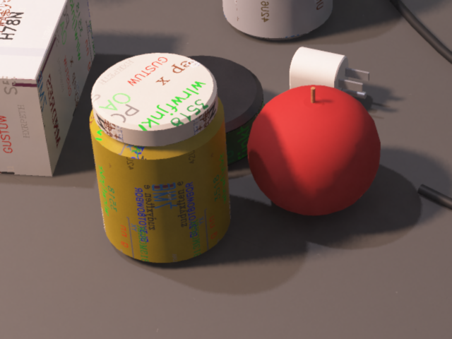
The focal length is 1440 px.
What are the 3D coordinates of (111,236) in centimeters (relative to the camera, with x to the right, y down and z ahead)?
(-6.8, 4.0, 85.3)

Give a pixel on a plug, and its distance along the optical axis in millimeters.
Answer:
(325,71), 932 millimeters

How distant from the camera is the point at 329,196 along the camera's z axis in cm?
83.9

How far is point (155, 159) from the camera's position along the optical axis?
793mm

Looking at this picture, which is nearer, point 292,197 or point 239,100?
point 292,197

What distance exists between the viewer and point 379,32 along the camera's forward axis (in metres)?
1.020

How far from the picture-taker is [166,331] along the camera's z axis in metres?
0.811

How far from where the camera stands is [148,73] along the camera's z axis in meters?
0.820

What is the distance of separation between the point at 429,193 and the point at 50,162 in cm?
23.8

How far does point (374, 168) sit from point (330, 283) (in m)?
0.074

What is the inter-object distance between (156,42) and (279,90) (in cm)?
10.5

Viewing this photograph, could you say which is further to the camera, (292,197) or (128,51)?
(128,51)

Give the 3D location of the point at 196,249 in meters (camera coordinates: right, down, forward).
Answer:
(-0.017, 0.047, 0.844)

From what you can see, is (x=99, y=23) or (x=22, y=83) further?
(x=99, y=23)

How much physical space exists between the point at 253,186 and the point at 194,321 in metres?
0.119

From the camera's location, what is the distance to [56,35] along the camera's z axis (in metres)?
0.908

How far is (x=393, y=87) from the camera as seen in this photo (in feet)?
3.184

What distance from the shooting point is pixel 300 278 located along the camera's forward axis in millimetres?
837
